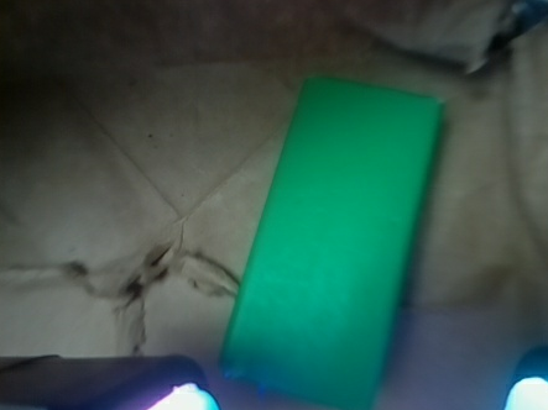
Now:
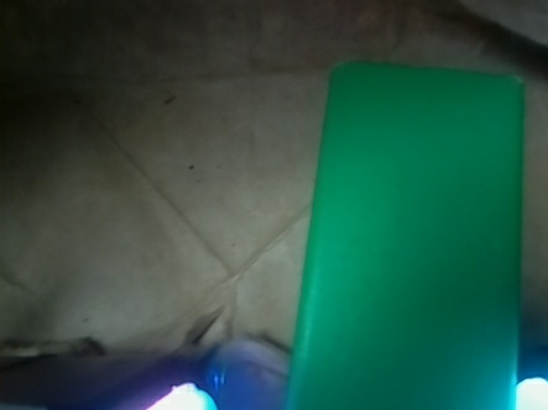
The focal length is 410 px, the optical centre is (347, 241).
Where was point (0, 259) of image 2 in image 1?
[6, 207]
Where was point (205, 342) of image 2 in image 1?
[161, 265]
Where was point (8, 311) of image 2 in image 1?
[14, 245]
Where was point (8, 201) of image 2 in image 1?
[10, 163]
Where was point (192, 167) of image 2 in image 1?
[150, 136]
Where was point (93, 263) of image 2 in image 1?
[77, 209]
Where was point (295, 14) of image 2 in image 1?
[227, 15]
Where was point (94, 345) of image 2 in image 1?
[79, 267]
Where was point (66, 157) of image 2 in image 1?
[53, 128]
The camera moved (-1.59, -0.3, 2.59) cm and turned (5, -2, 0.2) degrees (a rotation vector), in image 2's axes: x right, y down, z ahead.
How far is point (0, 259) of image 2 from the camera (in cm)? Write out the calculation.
Match in image 1: (6, 207)
Lens distortion: too large to triangulate
Depth: about 6.8 cm
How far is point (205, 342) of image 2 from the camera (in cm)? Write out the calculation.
Match in image 1: (161, 265)
Lens distortion: small
Corrected for the turn = (161, 265) rotated by (-5, 2, -0.2) degrees = (177, 301)
Shift in y = 301 - 342 = -41 px
Pixels from centre = 301 - 241 = 60 px
Depth = (focal length * move down - pixels from centre * move ahead) / shift = (410 * (-0.3) - 60 * 2.59) / (-41) = (-123 - 155.4) / (-41) = -278.4 / (-41) = 6.8 cm
